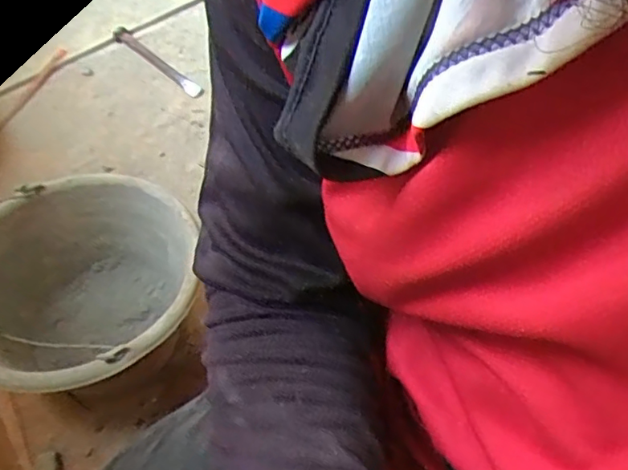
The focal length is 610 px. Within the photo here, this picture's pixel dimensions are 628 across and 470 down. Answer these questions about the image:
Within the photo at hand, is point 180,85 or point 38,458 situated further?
point 180,85

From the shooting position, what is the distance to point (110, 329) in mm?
707

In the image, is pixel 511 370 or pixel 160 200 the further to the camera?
pixel 160 200

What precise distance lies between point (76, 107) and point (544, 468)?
851 mm

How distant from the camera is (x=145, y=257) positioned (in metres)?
0.75

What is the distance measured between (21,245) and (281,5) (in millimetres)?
540

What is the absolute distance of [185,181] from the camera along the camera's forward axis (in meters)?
0.85

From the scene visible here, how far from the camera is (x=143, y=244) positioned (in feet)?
2.39

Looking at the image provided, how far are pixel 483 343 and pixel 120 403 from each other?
0.55 metres

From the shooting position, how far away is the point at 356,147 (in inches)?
8.11

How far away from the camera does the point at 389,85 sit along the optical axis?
0.630 feet

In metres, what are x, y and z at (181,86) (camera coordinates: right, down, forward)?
(-0.219, -0.247, 1.004)

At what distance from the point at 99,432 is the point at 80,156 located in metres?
0.39

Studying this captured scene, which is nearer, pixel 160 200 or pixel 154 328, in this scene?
pixel 154 328

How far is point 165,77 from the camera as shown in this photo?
1.02 m

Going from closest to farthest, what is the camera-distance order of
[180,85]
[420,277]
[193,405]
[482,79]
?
[482,79] → [420,277] → [193,405] → [180,85]

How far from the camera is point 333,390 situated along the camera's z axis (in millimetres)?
285

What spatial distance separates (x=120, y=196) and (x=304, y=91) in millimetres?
521

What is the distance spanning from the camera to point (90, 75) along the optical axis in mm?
1007

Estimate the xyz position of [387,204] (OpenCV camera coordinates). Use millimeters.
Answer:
(27, -11, 222)

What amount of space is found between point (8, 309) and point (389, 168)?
22.79 inches

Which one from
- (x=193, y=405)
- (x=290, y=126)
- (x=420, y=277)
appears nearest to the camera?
(x=290, y=126)

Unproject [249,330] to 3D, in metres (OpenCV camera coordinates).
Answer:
(-0.032, 0.048, 0.304)
